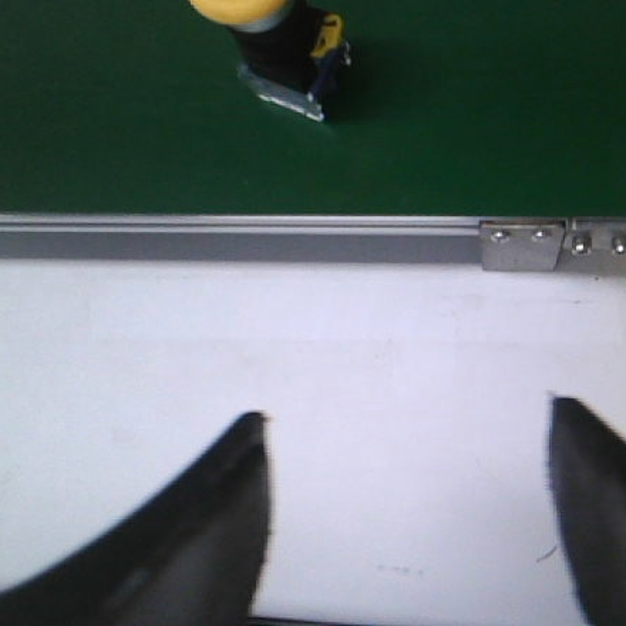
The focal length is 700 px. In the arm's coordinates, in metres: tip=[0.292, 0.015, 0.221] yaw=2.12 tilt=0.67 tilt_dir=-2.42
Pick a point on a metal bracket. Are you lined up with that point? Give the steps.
Metal bracket: at (515, 248)
Going straight down, the gripper lands at: (482, 475)
Gap right in the picture ≈ 0.021 m
Gap up in the picture ≈ 0.089 m
Picture right, in the arm's axes = (cos(yaw), sin(yaw)) = (cos(2.12), sin(2.12)) = (-0.522, 0.853)
Picture up, in the arm's axes = (-sin(yaw), cos(yaw)) = (-0.853, -0.522)
Move = gap right × picture right + gap up × picture up = 0.021 × (-0.522, 0.853) + 0.089 × (-0.853, -0.522) = (-0.087, -0.029) m
Target = tip + move = (0.292, 0.015) + (-0.087, -0.029) = (0.205, -0.014) m
Length of the move = √((-0.087)² + (-0.029)²) = 0.092 m
Lined up (within 0.02 m)? 0.092 ≥ 0.02, so no
